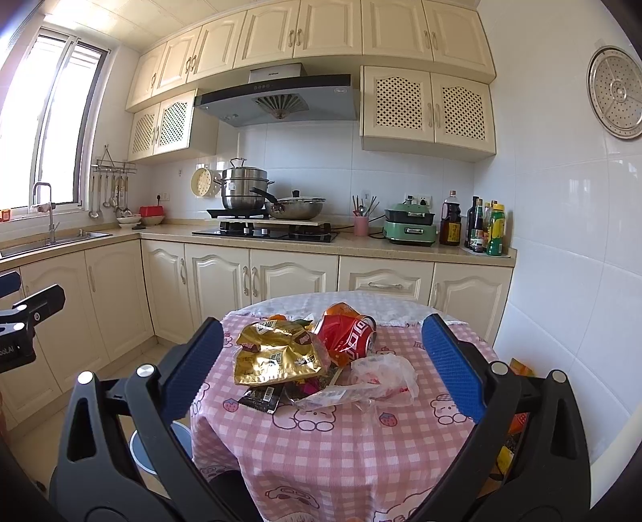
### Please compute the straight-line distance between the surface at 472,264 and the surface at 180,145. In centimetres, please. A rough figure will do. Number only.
186

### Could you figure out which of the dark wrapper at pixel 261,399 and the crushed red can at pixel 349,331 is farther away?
crushed red can

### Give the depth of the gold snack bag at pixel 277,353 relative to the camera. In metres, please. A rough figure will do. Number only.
0.31

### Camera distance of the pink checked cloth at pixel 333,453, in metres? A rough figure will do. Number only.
0.20

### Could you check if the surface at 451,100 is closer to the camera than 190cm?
yep

